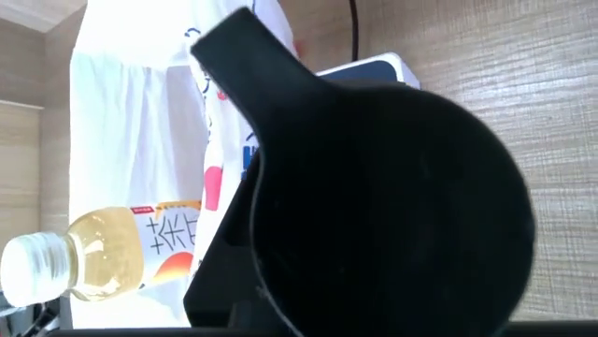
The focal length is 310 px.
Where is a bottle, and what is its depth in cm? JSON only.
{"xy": [123, 249], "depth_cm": 19.0}
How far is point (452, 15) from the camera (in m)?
0.22
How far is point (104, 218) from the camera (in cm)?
19.2
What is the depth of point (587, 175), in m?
0.18
